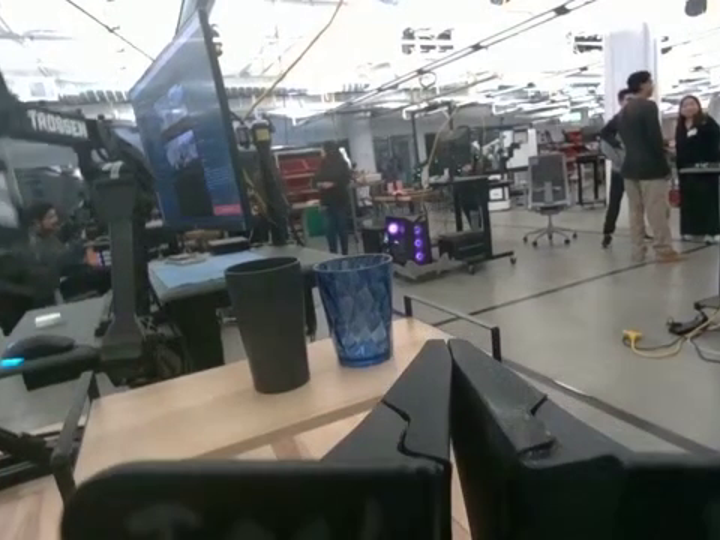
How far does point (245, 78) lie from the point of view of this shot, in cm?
I'd estimate 515.5 cm.
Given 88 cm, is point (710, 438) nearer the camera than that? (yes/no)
no
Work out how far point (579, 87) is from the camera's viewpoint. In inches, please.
I'd estimate 213.8 in.
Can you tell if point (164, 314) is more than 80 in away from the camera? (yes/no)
no
